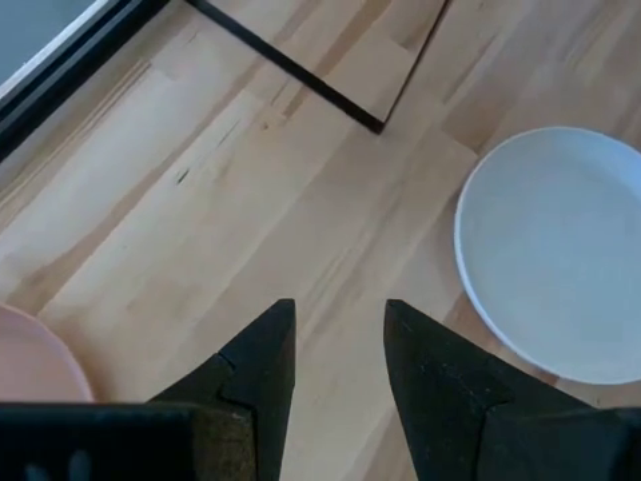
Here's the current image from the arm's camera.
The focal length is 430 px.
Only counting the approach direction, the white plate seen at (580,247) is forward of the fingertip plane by 209 mm.
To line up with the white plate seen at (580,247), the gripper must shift right.
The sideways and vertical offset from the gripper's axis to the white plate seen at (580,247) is 197 mm to the right and 58 mm down.
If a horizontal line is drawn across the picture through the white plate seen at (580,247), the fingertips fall below it.
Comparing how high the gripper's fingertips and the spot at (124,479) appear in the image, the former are higher.
